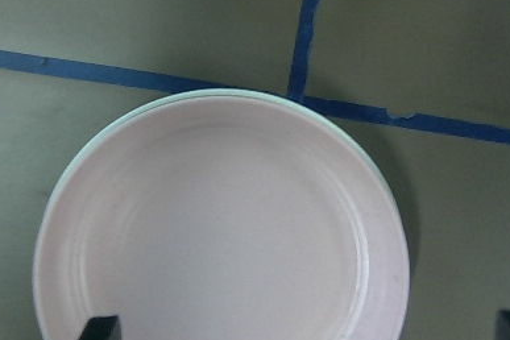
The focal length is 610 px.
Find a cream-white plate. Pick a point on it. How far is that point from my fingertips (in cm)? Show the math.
Where the fingertips would meet: at (303, 328), depth: about 16.0 cm
Cream-white plate: at (222, 219), depth: about 35.2 cm
Forward = object depth - fingertip depth = 35.2 - 16.0 = 19.2 cm
Right of the fingertips: about -3.2 cm
Down from the fingertips: about 0.6 cm
Distance = sqrt(forward^2 + right^2 + down^2) = sqrt(19.2^2 + (-3.2)^2 + 0.6^2) = 19.5 cm
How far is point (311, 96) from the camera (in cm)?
35.2
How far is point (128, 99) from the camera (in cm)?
34.5
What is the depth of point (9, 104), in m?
0.341
